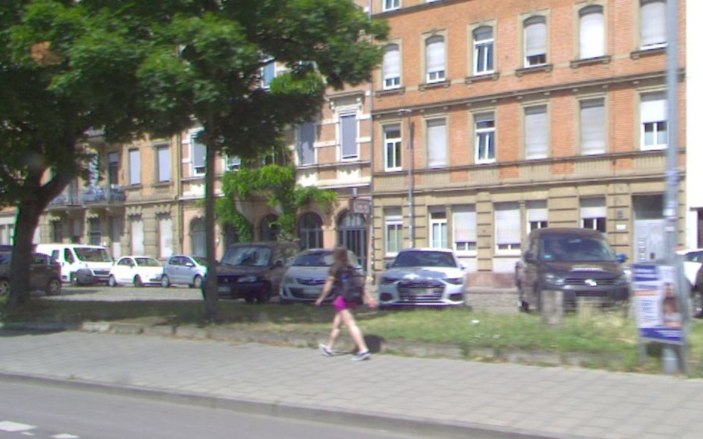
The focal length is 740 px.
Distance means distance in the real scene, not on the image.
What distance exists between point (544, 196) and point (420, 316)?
50.1 ft

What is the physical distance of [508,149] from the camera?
28869 mm

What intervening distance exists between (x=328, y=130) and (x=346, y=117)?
3.93ft

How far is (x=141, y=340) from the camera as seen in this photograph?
14.3 m

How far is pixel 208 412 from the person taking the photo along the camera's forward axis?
8647 mm

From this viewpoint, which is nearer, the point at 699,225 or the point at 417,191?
the point at 699,225

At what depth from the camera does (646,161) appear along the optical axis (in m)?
25.1

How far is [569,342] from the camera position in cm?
924

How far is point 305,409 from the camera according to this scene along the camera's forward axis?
7943mm

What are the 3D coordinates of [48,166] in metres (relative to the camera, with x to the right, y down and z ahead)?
(-7.26, -1.21, 20.10)

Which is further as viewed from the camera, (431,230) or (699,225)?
(431,230)

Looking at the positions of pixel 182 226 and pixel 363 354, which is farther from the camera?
pixel 182 226

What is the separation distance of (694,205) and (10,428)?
21.9 m

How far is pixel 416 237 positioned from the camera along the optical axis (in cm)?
3168

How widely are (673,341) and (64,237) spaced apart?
47.2m

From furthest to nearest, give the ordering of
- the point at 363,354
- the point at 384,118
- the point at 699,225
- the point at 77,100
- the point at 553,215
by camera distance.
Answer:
the point at 384,118
the point at 553,215
the point at 699,225
the point at 77,100
the point at 363,354

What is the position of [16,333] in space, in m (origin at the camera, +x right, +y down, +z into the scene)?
(-6.64, 2.26, 16.43)

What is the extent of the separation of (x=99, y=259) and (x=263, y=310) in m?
27.2

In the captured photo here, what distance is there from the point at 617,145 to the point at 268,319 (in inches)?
636

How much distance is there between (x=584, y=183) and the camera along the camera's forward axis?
26586 millimetres

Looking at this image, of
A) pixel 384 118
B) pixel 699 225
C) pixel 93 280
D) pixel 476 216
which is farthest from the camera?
pixel 93 280

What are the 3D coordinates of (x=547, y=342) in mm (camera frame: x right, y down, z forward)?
(2560, 1539, 9394)

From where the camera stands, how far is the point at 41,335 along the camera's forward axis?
52.4ft
